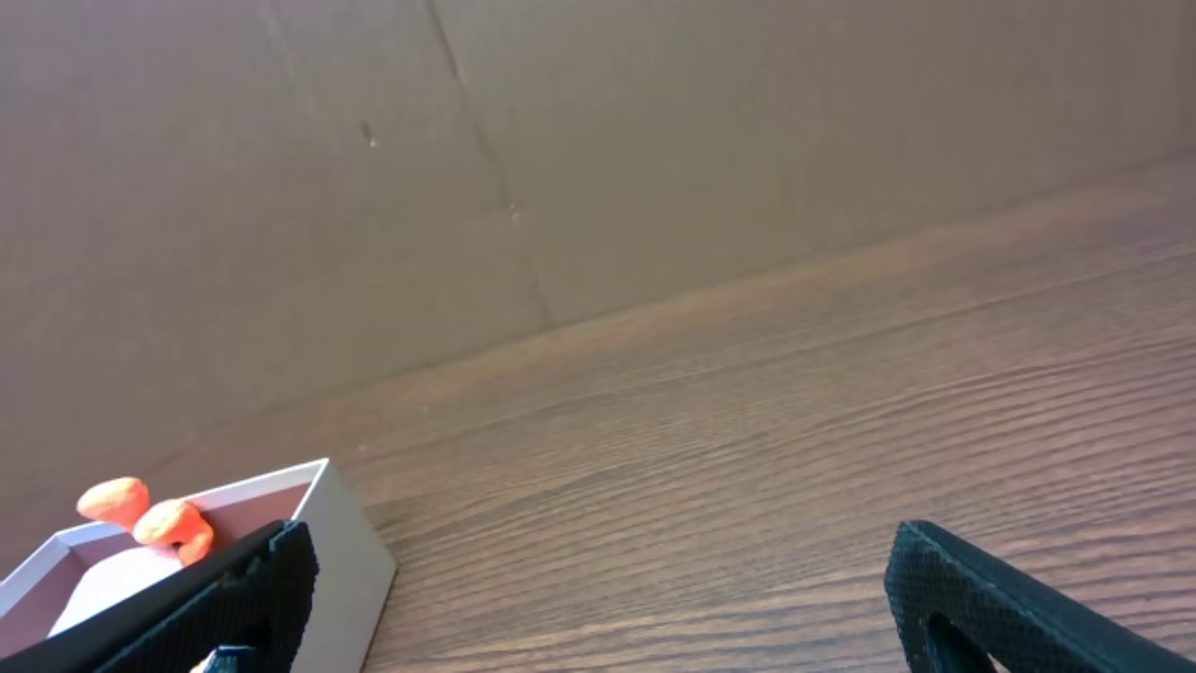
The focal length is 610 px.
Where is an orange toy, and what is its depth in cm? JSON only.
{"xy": [169, 524], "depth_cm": 33.8}
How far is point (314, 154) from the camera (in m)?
0.563
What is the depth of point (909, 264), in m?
0.527
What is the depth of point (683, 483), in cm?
37.7
